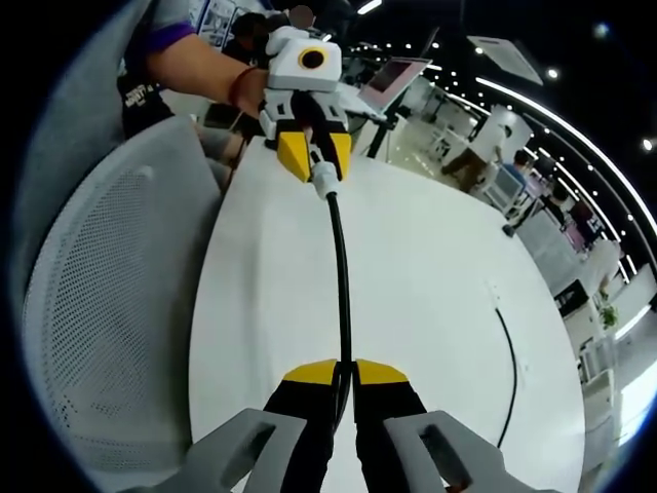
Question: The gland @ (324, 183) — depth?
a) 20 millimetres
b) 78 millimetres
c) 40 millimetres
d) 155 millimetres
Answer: d) 155 millimetres

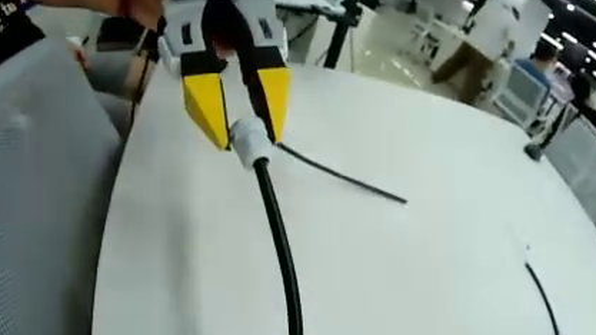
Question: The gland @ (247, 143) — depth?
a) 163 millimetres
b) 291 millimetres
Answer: a) 163 millimetres

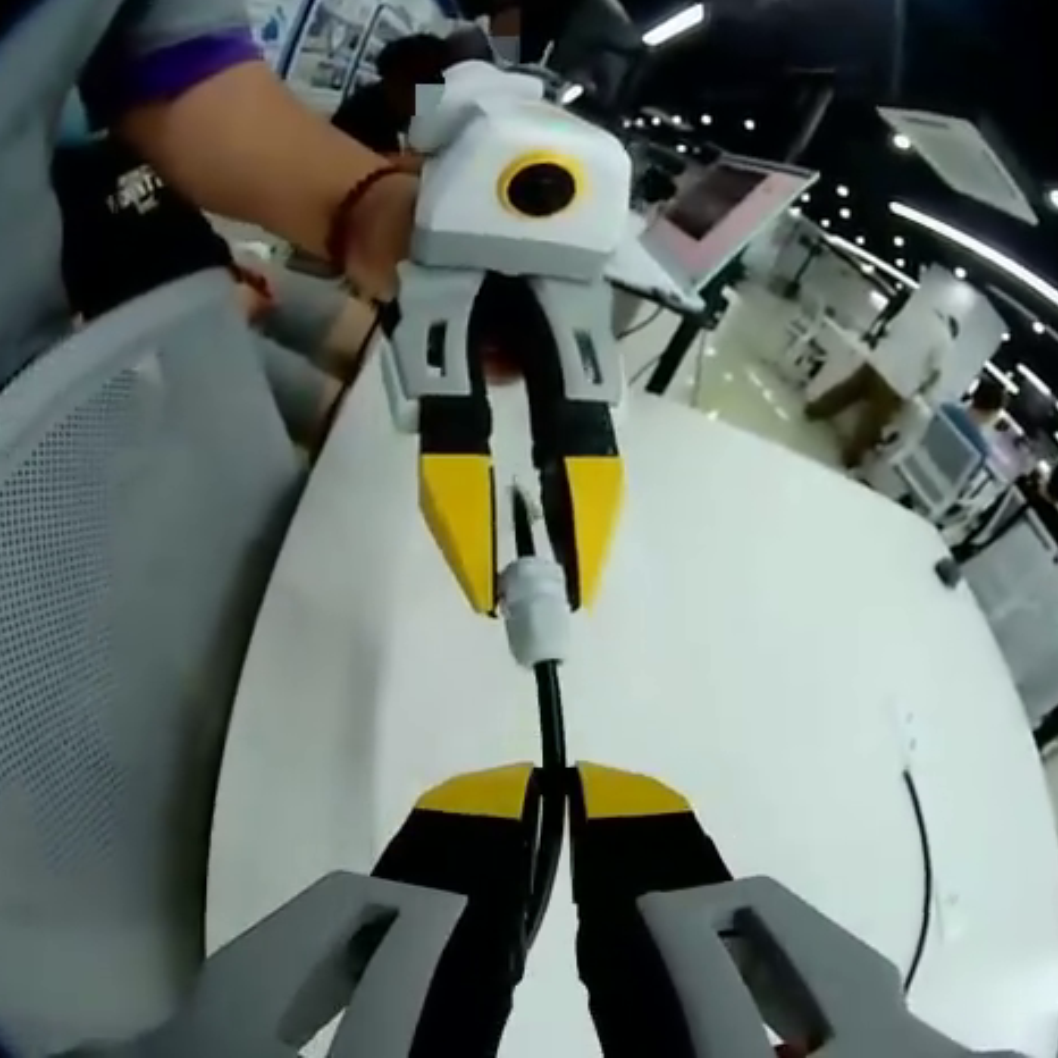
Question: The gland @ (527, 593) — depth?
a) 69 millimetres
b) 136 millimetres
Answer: b) 136 millimetres

